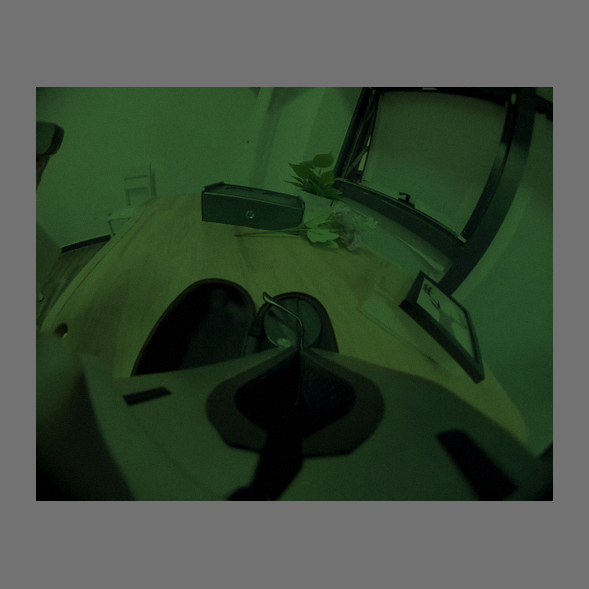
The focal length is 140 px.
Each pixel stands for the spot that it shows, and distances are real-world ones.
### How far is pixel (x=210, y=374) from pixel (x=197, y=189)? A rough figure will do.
Best guess: 1983 mm.

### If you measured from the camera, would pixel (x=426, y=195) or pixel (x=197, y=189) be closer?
Pretty sure it's pixel (x=426, y=195).

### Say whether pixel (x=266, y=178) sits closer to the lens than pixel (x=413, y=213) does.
no

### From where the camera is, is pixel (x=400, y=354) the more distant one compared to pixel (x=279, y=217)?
no

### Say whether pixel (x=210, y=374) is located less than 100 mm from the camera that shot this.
yes

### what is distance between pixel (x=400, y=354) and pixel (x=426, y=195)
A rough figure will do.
About 909 mm.

